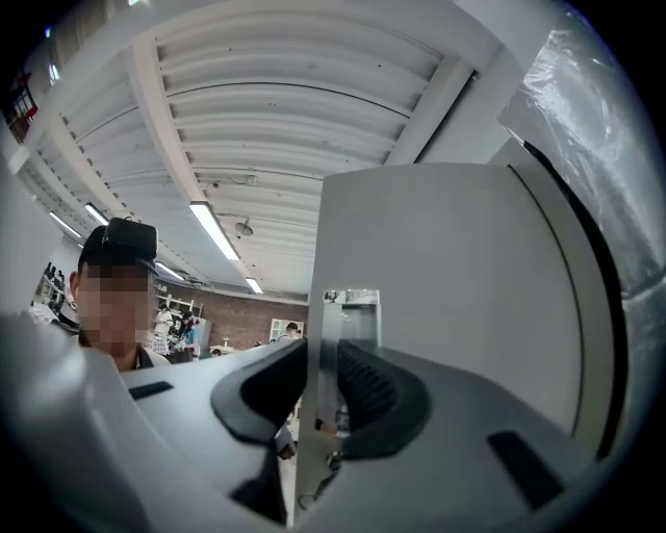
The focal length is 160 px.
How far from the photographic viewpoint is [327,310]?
119 millimetres

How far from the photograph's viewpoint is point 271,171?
125.9 cm

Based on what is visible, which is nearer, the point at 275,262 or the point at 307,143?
the point at 307,143

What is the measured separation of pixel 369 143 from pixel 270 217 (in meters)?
1.369

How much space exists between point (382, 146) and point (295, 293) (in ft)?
14.029

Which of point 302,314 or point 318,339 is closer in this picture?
point 318,339

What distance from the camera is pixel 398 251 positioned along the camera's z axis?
0.121 meters

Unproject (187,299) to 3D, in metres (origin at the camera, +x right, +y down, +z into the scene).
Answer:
(-4.373, 1.057, 3.890)

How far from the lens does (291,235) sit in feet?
7.180

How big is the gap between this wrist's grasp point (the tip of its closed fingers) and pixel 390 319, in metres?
0.055

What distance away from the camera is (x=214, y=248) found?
2.386m

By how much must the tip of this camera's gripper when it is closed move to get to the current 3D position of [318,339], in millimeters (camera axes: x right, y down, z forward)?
(0, 4, 7)

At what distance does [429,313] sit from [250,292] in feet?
15.726

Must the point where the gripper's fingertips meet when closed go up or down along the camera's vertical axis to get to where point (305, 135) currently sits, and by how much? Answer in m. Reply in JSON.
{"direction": "up", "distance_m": 1.022}

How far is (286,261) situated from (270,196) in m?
1.595

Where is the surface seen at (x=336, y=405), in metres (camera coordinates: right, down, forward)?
(0.007, 0.107, 0.097)

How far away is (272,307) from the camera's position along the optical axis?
14.708 feet

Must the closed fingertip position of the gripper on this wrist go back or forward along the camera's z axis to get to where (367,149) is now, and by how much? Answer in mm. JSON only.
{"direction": "forward", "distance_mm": 945}

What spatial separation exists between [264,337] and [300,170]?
14.245 feet

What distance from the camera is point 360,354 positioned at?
8.8cm

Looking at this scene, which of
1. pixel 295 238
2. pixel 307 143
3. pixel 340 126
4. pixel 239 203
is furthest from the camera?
pixel 295 238

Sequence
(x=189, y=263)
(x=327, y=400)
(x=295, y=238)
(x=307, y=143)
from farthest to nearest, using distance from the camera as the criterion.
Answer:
(x=189, y=263) > (x=295, y=238) > (x=307, y=143) > (x=327, y=400)

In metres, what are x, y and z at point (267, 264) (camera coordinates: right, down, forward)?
(-1.242, -0.010, 3.128)

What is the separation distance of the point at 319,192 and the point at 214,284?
4317mm

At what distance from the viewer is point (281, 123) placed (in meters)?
0.878

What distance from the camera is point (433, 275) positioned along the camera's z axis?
111mm

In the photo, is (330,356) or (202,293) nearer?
(330,356)
